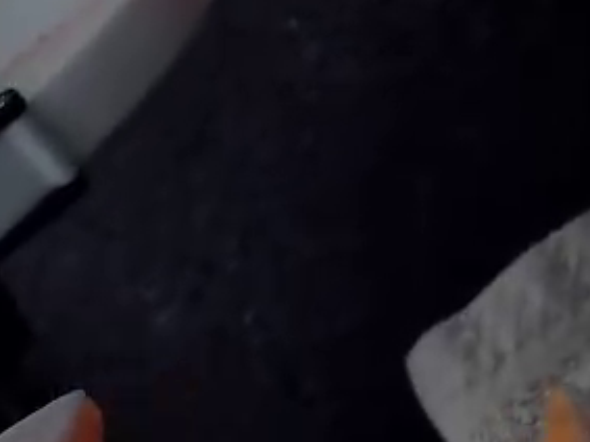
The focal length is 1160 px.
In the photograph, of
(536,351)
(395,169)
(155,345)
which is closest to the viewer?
(536,351)

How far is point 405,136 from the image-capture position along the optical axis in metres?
0.303

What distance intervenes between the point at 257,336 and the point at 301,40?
9.0 cm

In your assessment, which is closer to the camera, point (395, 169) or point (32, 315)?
point (395, 169)

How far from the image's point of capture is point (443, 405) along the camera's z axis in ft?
0.616

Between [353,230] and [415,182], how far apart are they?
2.4 cm

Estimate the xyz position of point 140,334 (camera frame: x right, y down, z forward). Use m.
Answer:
(-0.051, 0.037, 0.378)

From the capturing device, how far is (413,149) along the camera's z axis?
0.982ft

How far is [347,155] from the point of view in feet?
1.047

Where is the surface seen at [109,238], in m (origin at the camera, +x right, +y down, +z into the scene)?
(-0.066, 0.006, 0.408)

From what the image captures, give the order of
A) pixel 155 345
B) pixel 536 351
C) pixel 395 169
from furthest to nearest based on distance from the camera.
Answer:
pixel 155 345 > pixel 395 169 > pixel 536 351

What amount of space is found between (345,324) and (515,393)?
126mm

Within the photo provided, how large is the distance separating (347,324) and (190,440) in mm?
72

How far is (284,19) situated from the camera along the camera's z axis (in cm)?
35.8

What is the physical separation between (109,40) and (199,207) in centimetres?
19.0

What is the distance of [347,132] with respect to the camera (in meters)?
0.322

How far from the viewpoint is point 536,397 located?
0.176 m

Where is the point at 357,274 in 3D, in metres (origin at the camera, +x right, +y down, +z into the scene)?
(0.016, 0.014, 0.304)

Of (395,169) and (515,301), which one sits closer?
(515,301)

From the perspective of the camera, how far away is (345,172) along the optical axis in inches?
12.50

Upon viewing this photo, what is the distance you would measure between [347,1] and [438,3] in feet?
0.128

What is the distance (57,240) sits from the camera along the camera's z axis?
439mm
